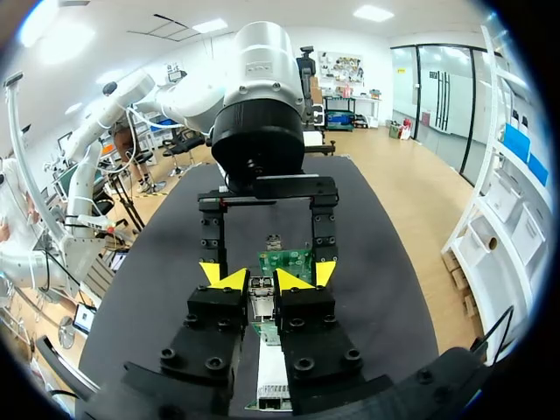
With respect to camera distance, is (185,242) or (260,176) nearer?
(260,176)

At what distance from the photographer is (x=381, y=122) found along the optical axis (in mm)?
3646

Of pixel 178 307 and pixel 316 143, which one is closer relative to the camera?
pixel 178 307

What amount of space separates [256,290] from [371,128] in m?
4.525

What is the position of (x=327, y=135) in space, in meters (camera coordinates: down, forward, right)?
(-1.299, 3.195, 1.116)

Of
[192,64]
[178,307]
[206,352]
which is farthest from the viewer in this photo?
[192,64]

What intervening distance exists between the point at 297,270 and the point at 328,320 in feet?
0.431

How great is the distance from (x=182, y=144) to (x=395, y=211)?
2538 mm

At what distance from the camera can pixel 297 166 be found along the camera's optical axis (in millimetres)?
149

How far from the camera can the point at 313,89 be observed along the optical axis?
107.19 inches

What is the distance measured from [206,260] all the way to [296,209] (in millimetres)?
325

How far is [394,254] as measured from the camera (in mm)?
306

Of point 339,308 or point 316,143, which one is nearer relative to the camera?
point 339,308

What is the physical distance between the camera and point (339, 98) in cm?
323.1

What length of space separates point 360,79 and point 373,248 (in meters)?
4.422

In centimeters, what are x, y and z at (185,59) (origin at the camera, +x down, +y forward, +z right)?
(-336.5, 296.4, -193.2)

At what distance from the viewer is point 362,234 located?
36.5 centimetres

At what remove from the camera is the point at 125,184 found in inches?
91.39

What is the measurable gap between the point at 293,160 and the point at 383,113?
488.4 centimetres

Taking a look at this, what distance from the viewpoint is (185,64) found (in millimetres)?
3041

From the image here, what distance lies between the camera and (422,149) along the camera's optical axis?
2.533 m

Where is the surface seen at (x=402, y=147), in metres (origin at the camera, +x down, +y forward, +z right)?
(-1.028, 2.589, 2.440)

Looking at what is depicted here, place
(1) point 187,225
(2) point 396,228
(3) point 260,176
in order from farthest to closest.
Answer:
(2) point 396,228 > (1) point 187,225 > (3) point 260,176
